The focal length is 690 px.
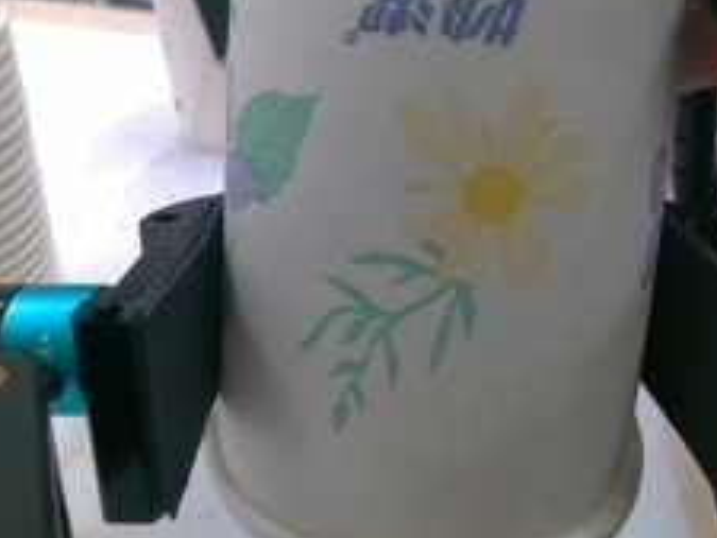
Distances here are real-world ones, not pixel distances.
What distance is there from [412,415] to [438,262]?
0.02m

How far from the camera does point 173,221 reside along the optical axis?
95mm

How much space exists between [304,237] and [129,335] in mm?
21

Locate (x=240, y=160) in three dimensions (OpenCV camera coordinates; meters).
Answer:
(-0.014, -0.013, 0.081)

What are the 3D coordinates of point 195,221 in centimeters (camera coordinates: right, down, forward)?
(-2.2, -0.6, 9.3)

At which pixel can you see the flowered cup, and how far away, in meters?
(441, 224), 0.072 meters

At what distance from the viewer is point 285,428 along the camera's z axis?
0.09 meters

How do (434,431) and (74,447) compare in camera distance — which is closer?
(434,431)

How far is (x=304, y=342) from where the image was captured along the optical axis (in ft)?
0.26

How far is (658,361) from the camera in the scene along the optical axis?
3.68 inches

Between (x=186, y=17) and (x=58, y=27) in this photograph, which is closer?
(x=186, y=17)

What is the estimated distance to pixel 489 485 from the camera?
81 mm

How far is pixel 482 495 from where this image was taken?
0.08 meters

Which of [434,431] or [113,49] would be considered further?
[113,49]

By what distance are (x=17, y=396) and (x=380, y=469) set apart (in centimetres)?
3.9

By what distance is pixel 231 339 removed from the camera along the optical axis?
9.0 centimetres

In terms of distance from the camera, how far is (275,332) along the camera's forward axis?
0.08 m
